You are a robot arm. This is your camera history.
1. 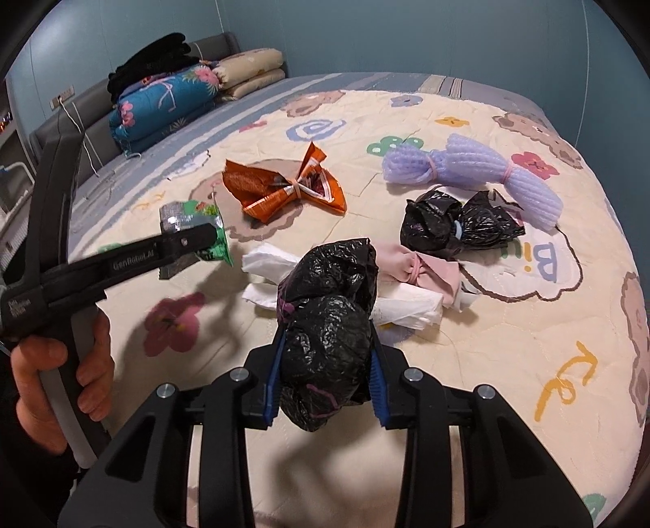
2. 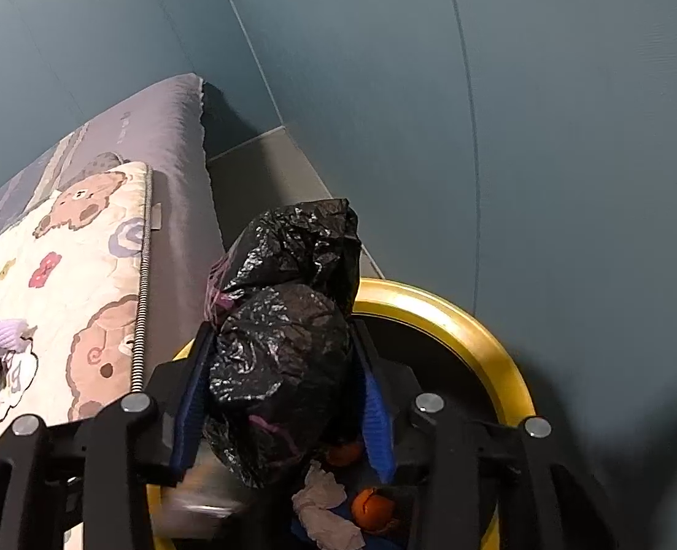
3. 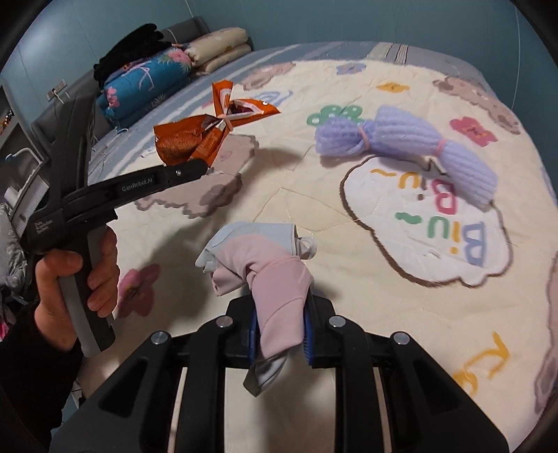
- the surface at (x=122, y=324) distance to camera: 7.1 in
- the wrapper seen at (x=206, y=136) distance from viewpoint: 7.8 in
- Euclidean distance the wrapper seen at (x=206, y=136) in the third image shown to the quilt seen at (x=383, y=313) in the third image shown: 9.0 in
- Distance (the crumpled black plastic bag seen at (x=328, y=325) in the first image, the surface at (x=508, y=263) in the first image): 7.3 in
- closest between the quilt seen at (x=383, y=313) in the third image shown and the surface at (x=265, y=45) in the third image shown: the quilt seen at (x=383, y=313) in the third image shown
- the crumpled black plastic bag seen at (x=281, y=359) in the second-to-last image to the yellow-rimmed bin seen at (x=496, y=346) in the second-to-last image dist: 6.9 in
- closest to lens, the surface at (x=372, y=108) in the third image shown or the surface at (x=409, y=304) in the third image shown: the surface at (x=409, y=304) in the third image shown
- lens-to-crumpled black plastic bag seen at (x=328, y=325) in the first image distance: 3.7 in
